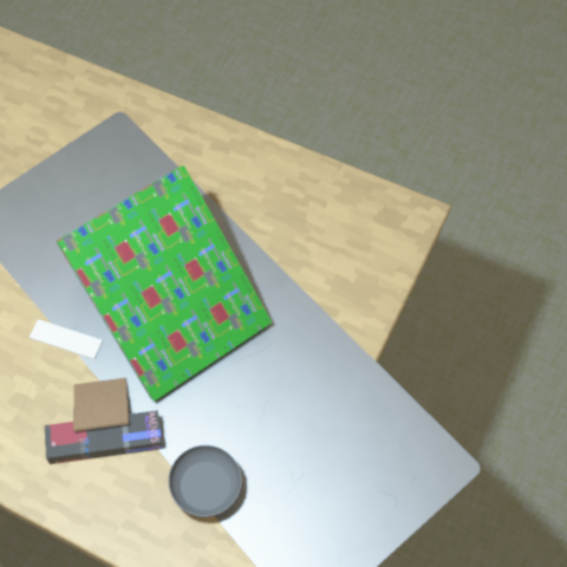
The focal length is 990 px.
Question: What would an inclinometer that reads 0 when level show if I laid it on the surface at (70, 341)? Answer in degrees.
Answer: 1

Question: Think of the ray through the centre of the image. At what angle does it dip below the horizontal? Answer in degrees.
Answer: 61

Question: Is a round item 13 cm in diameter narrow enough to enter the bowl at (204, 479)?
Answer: no

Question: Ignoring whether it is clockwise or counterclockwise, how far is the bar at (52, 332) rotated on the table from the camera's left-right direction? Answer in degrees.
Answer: 18

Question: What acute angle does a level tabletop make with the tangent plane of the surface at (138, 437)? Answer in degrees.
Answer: 0

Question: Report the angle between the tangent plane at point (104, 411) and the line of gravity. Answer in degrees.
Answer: 66

